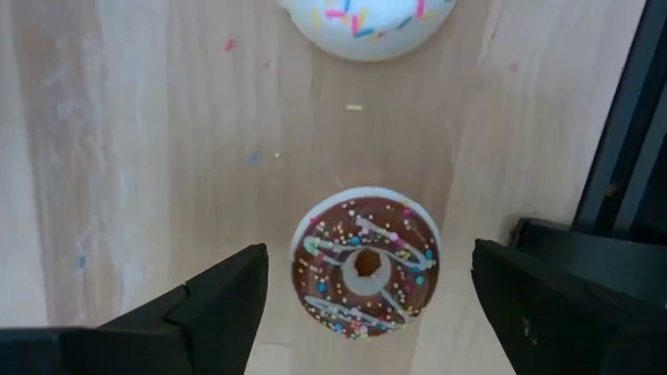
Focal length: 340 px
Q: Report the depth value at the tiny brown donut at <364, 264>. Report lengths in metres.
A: approx. 0.107 metres
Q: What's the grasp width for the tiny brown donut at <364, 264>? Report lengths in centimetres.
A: approx. 4.5 centimetres
